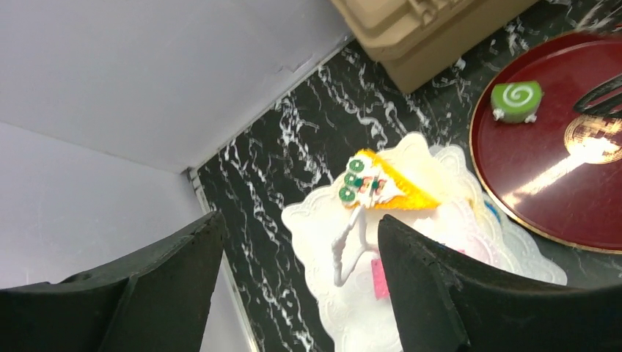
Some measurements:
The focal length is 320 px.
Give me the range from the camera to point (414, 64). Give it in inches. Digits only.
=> 18.6
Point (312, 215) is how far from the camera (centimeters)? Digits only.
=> 29.2
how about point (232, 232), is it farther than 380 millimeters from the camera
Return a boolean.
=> True
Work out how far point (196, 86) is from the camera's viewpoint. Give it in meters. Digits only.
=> 0.618
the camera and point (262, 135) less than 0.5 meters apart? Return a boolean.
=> False
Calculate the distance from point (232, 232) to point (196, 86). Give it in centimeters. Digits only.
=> 30.2
